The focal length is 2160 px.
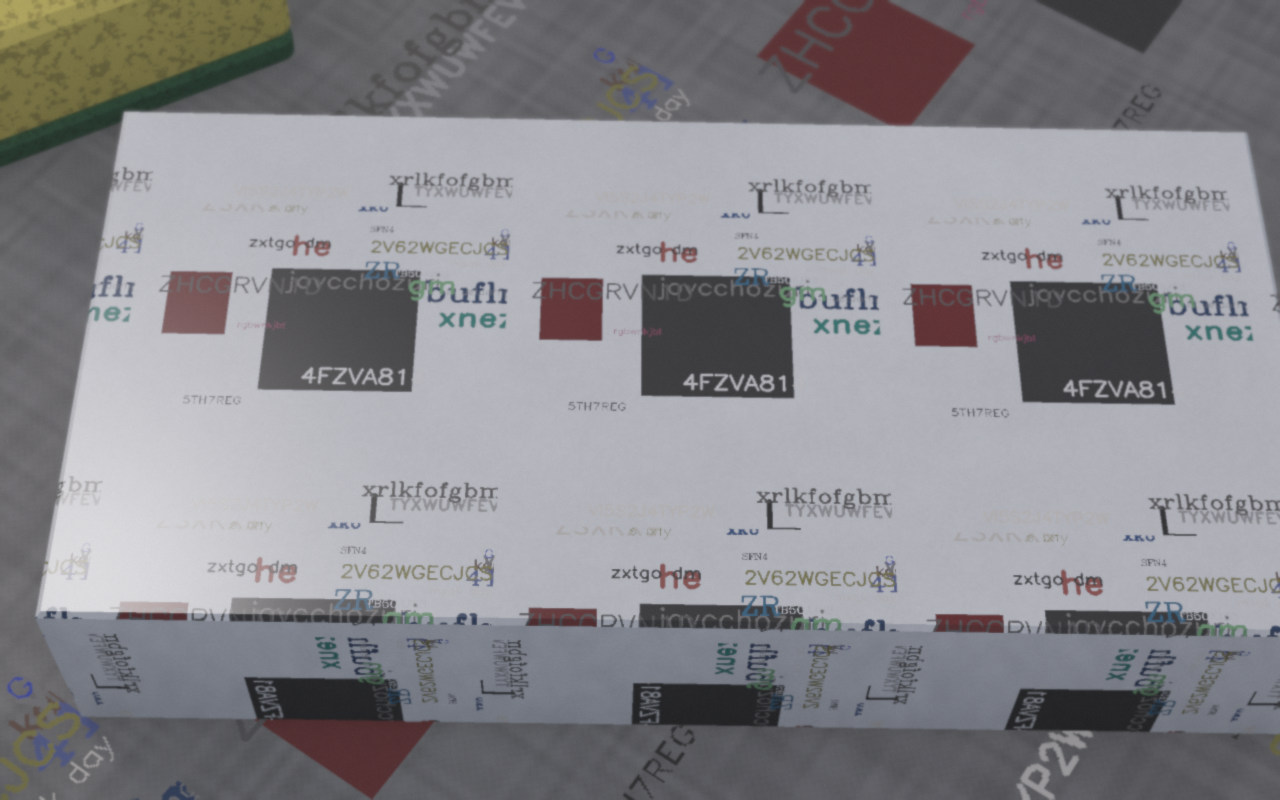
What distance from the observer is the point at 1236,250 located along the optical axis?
345mm

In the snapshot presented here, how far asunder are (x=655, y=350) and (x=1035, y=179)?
2.80 inches

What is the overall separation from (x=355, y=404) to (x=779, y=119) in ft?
0.383

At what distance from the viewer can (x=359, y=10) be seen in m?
0.416

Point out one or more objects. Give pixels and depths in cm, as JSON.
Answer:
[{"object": "box", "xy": [674, 427], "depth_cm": 32.5}]

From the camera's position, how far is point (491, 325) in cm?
33.4

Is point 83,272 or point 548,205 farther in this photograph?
point 83,272

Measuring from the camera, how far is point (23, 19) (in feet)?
1.217

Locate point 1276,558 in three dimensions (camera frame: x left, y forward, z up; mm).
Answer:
(-93, 315, -23)

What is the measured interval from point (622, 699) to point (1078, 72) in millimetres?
161

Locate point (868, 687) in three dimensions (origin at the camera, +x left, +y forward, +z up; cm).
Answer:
(-3.4, 32.4, -4.3)

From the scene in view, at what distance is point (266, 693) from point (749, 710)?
0.241 feet

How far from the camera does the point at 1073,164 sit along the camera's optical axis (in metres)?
0.354

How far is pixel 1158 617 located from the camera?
0.309 metres

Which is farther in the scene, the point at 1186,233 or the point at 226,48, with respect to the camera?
the point at 226,48

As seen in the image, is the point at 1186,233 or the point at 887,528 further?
the point at 1186,233

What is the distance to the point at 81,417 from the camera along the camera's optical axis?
0.323 m

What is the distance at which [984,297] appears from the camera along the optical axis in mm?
339
